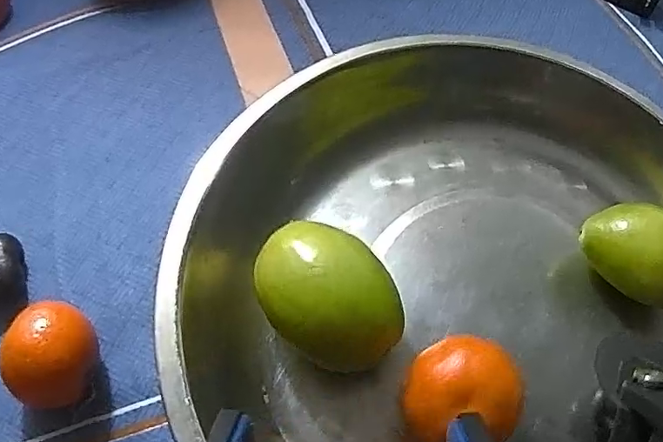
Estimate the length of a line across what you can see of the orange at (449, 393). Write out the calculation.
Physical size: about 3.7 cm
Endpoints: (401, 404), (521, 379)
Size in the image = sqrt((521 - 401)^2 + (404 - 379)^2) = 123 px
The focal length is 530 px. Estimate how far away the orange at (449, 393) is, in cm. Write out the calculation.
Depth = focal length * physical size / size in the image = 530 * 3.7 / 123 = 15.9 cm
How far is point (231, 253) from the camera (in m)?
0.18
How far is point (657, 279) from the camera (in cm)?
17.0
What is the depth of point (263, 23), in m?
0.25
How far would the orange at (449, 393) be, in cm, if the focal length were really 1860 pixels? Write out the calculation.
Depth = focal length * physical size / size in the image = 1860 * 3.7 / 123 = 56.0 cm
